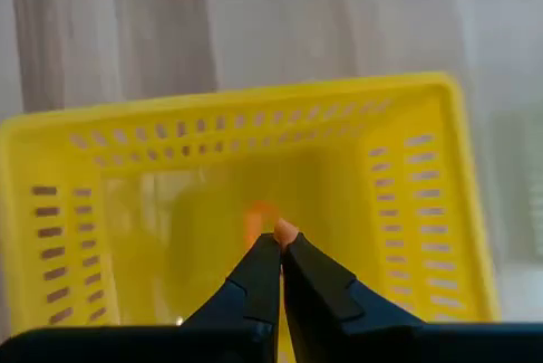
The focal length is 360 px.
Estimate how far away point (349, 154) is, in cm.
17.3
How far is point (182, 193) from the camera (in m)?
0.164
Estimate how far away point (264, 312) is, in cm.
6.1
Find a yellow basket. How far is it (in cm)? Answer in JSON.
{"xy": [143, 184], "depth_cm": 16.2}
